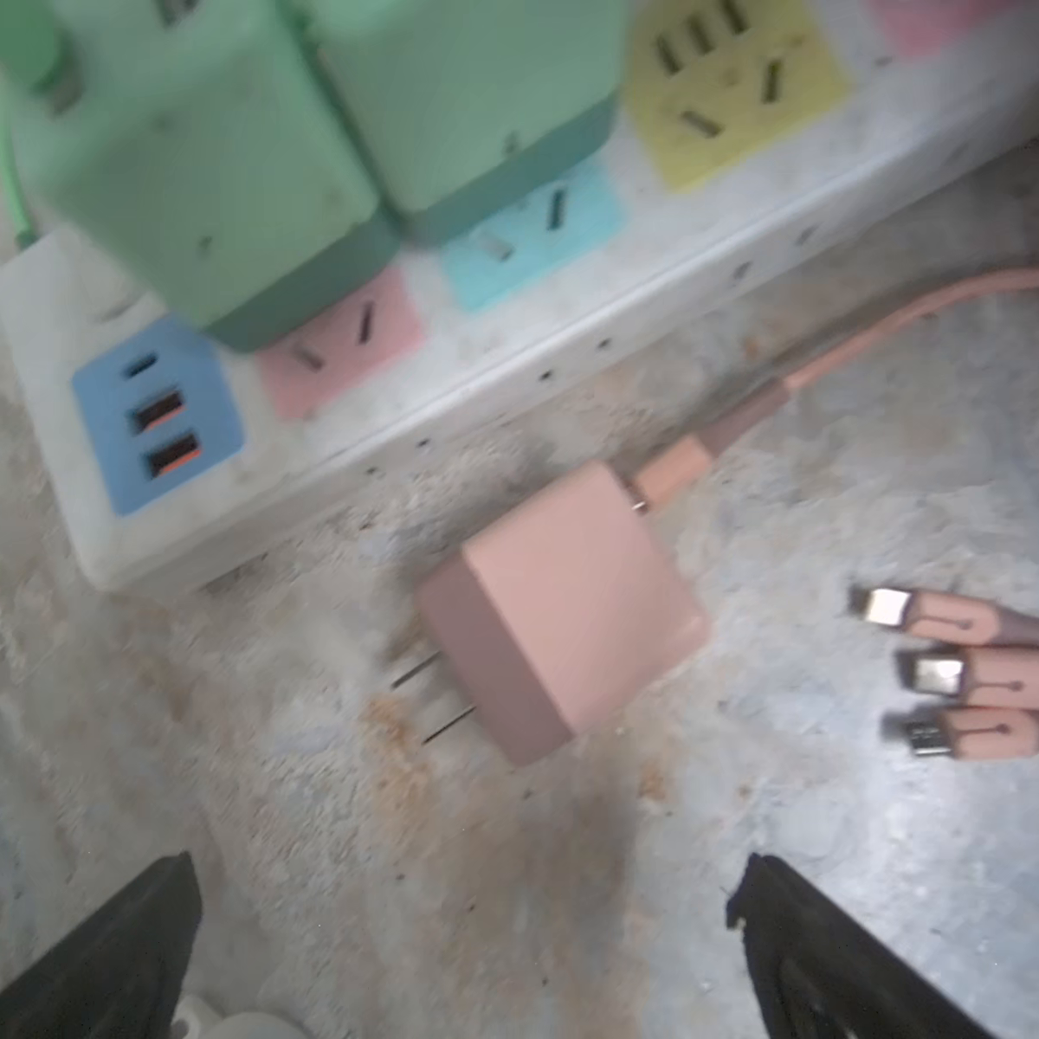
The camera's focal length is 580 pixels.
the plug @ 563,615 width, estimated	1.9 inches
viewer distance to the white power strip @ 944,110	3.9 inches
